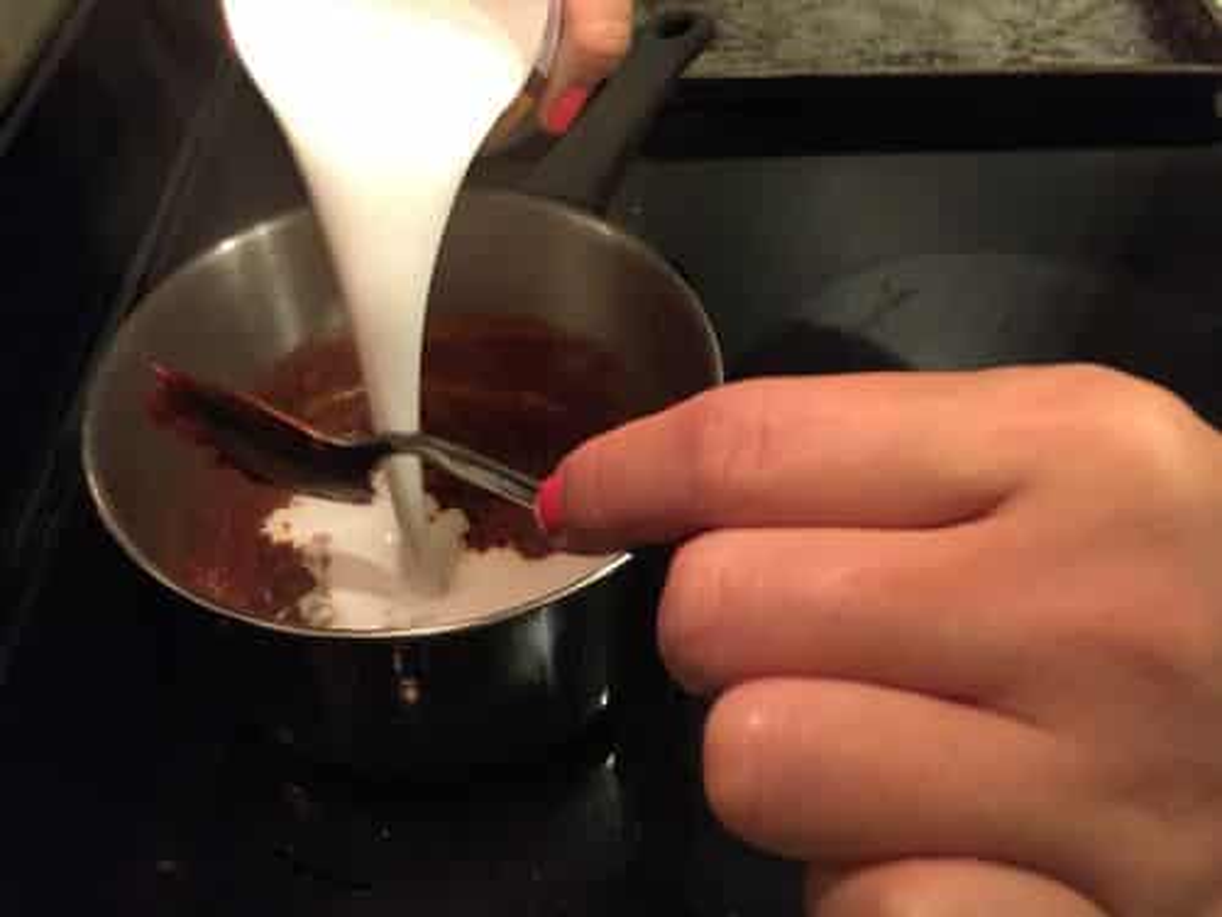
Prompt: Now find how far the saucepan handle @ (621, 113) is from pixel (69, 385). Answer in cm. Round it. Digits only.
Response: 18

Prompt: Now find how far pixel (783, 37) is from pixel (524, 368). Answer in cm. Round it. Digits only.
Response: 16

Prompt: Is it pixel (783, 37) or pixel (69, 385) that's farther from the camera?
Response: pixel (783, 37)

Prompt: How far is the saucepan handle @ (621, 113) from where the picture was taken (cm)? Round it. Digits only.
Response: 52

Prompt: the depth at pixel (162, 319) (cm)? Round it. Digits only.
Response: 52

